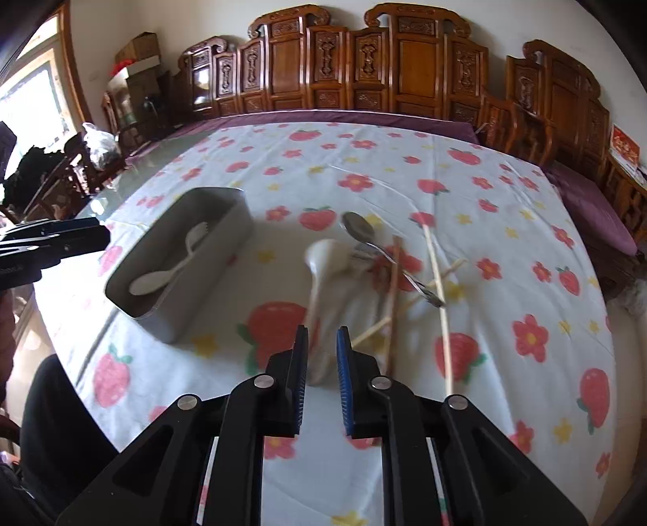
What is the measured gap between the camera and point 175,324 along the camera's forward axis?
0.219m

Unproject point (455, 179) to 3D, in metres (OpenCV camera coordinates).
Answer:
(0.237, -0.166, 0.377)

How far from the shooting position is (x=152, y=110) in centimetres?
120.0

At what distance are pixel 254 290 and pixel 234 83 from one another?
1.603 m

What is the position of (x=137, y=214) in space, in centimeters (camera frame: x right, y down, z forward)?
(-40.2, -12.8, 42.2)

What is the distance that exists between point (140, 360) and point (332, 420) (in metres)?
0.220

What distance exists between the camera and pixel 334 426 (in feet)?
0.561

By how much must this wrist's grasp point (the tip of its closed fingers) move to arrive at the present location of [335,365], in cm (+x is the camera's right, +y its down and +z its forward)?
(1.0, 4.3, 7.6)

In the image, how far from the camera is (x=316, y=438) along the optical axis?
0.545 ft

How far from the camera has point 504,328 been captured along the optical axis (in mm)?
202

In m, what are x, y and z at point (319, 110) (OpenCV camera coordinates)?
(-0.012, -0.846, 1.097)

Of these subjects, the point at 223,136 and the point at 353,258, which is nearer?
the point at 353,258

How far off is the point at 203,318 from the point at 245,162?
14.79 inches

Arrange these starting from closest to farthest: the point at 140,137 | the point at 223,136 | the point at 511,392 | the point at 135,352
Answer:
1. the point at 511,392
2. the point at 135,352
3. the point at 223,136
4. the point at 140,137

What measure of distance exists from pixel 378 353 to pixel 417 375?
0.135ft

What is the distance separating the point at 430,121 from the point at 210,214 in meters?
1.031

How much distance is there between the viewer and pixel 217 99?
1.276m

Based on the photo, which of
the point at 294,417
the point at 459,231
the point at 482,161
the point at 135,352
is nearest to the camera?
the point at 294,417

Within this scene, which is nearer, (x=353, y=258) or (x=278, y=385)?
(x=278, y=385)

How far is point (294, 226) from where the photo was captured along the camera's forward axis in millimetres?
325

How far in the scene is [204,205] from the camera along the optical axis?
13.61 inches

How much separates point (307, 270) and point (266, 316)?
69mm

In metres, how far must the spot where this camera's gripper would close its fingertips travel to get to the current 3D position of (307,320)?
0.104

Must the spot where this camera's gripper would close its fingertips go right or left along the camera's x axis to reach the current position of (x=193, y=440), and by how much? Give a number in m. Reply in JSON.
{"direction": "left", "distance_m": 0.037}

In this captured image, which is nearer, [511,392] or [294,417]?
[294,417]

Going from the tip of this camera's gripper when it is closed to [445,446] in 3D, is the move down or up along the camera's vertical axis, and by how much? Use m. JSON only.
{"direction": "down", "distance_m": 0.017}

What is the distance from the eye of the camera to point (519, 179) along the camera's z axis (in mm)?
385
